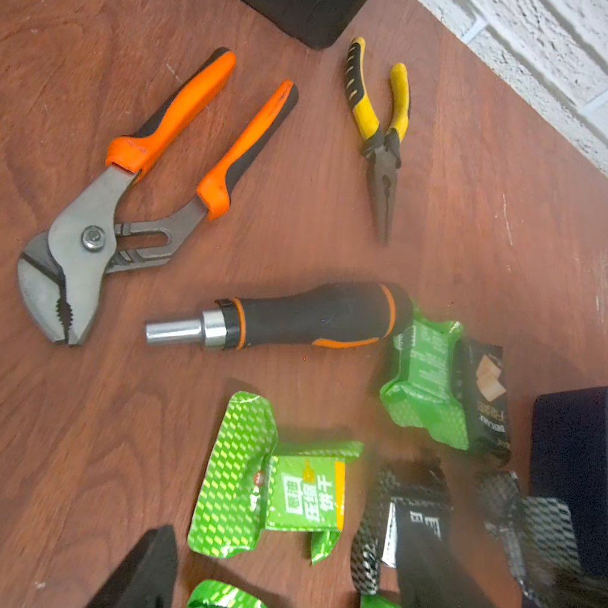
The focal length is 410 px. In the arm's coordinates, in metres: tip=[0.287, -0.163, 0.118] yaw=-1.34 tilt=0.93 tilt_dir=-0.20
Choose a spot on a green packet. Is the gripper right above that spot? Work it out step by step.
Green packet: at (272, 486)
Where the gripper would land: (173, 502)
Error right in the picture ≈ 0.040 m
Error up in the picture ≈ 0.006 m
Picture right, in the arm's axes = (cos(yaw), sin(yaw)) = (cos(-1.34), sin(-1.34)) = (0.229, -0.973)
Picture up, in the arm's axes = (-sin(yaw), cos(yaw)) = (0.973, 0.229)
Move = error right × picture right + error up × picture up = 0.040 × (0.229, -0.973) + 0.006 × (0.973, 0.229) = (0.015, -0.038) m
Goal = tip + move = (0.287, -0.163) + (0.015, -0.038) = (0.302, -0.201) m
Distance to move = √(0.015² + (-0.038)²) = 0.041 m
Lined up (within 0.02 m)? 0.041 ≥ 0.02, so no
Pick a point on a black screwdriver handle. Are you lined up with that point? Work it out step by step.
Black screwdriver handle: at (349, 313)
Where the gripper would land: (173, 502)
Error right in the picture ≈ 0.077 m
Error up in the picture ≈ 0.087 m
Picture right, in the arm's axes = (cos(yaw), sin(yaw)) = (cos(-1.34), sin(-1.34)) = (0.229, -0.973)
Picture up, in the arm's axes = (-sin(yaw), cos(yaw)) = (0.973, 0.229)
Move = error right × picture right + error up × picture up = 0.077 × (0.229, -0.973) + 0.087 × (0.973, 0.229) = (0.102, -0.055) m
Goal = tip + move = (0.287, -0.163) + (0.102, -0.055) = (0.389, -0.218) m
Distance to move = √(0.102² + (-0.055)²) = 0.116 m
Lined up (within 0.02 m)? 0.116 ≥ 0.02, so no
